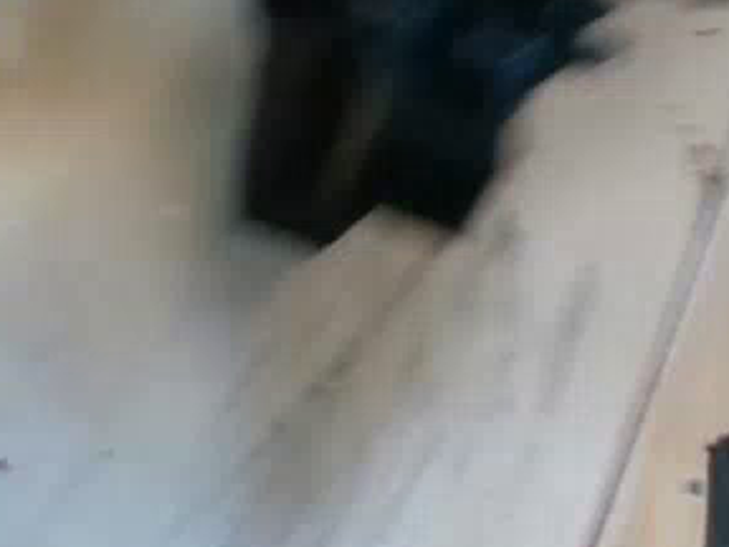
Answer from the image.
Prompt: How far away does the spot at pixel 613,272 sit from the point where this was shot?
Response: Approx. 379 millimeters

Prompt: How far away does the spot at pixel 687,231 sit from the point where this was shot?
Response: Approx. 387 millimeters

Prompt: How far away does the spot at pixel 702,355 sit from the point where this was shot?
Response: Approx. 371 millimeters

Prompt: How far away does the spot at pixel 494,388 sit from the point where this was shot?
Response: Approx. 360 millimeters

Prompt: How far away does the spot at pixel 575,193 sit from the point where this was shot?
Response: Approx. 388 millimeters

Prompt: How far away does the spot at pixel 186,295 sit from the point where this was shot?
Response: Approx. 360 millimeters

